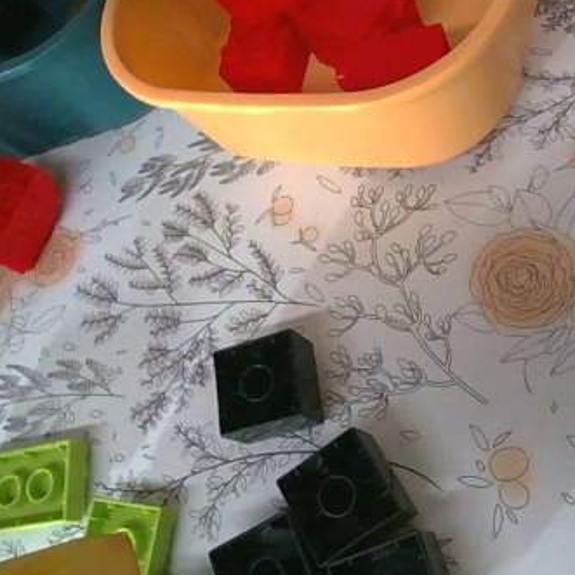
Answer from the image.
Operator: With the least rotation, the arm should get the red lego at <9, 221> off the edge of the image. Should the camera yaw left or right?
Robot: right
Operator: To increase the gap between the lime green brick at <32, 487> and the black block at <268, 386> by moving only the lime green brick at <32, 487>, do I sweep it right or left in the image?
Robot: left
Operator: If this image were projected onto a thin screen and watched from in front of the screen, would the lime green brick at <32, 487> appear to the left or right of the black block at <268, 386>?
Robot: left
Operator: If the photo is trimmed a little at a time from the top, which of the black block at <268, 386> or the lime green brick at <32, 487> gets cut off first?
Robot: the black block
